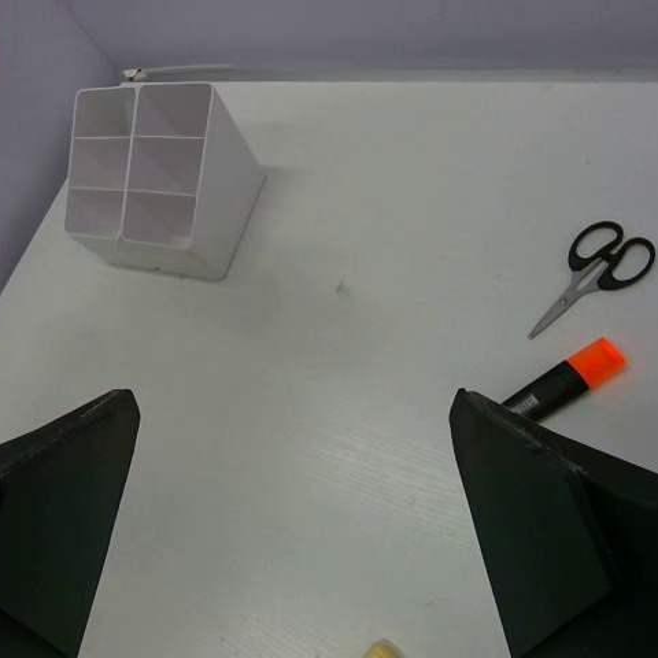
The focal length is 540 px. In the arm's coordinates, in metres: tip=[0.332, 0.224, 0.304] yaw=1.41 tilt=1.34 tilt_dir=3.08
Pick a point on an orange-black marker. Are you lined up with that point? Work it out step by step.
Orange-black marker: at (565, 383)
Where the gripper would land if lowered straight down: (451, 523)
Gap right in the picture: about 0.095 m
Gap up in the picture: about 0.091 m
Picture right, in the arm's axes = (cos(yaw), sin(yaw)) = (cos(1.41), sin(1.41)) = (0.160, 0.987)
Picture up, in the arm's axes = (-sin(yaw), cos(yaw)) = (-0.987, 0.160)
Move = gap right * picture right + gap up * picture up = 0.095 * (0.160, 0.987) + 0.091 * (-0.987, 0.160) = (-0.075, 0.108) m
New position = tip + move = (0.332, 0.224) + (-0.075, 0.108) = (0.257, 0.332) m
Length of the move = sqrt((-0.075)^2 + 0.108^2) = 0.131 m
Lined up (within 0.02 m)? 0.131 >= 0.02, so no
